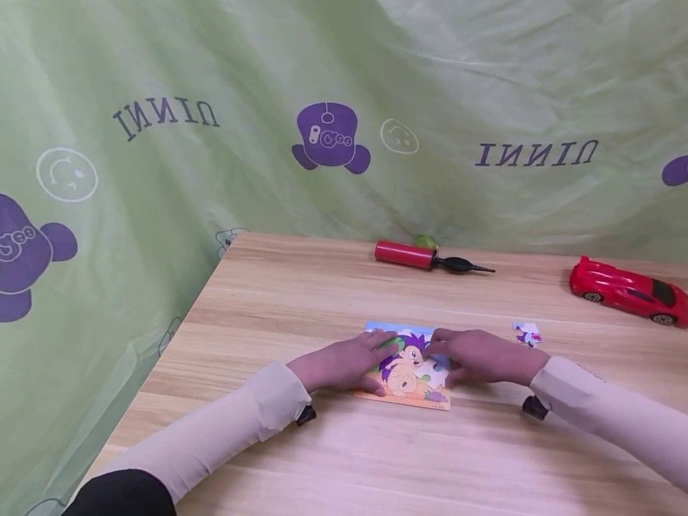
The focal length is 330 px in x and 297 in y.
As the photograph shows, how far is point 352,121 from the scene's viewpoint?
1.771ft

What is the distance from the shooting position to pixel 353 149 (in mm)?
571

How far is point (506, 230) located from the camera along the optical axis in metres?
0.641

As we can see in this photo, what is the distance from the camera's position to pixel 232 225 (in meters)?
0.795

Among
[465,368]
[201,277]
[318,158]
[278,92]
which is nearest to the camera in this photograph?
[465,368]

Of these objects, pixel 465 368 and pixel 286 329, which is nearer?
pixel 465 368

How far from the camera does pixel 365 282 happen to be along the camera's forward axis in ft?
2.220

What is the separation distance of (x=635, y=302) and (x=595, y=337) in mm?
104

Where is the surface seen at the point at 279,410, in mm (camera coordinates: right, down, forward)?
(-77, 203, 407)

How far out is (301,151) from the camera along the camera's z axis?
22.71 inches

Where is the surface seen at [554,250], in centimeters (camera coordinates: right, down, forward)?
(44.4, -1.8, 67.6)

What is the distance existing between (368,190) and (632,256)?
0.526m

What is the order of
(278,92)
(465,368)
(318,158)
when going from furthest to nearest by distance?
1. (318,158)
2. (278,92)
3. (465,368)

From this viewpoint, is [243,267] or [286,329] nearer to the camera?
[286,329]

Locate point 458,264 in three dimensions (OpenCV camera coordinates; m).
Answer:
(0.236, 0.014, 0.672)

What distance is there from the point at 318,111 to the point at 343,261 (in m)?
0.335

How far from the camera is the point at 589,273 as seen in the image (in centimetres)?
59.2

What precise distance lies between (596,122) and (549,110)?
0.080 metres

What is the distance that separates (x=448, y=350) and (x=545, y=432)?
0.172 m

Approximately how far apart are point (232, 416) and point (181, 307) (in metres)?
0.375

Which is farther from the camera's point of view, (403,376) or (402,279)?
(402,279)

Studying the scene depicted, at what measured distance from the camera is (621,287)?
1.859 feet

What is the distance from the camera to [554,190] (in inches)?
21.71
